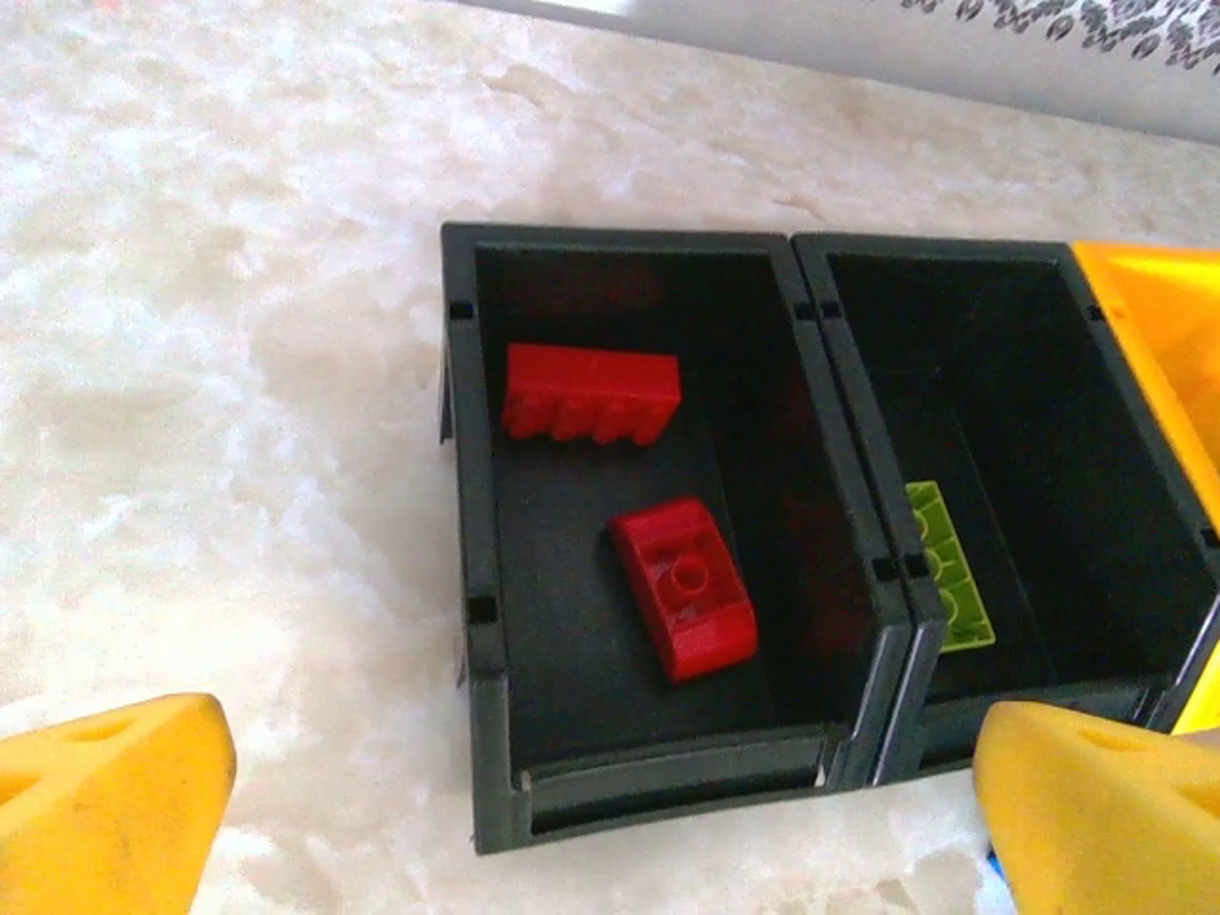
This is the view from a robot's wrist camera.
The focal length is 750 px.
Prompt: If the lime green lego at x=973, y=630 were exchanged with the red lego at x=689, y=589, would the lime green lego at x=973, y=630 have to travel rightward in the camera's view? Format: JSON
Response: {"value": "no"}

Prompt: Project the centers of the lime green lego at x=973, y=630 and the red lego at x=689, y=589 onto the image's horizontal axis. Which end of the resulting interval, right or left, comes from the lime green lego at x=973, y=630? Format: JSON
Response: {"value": "right"}

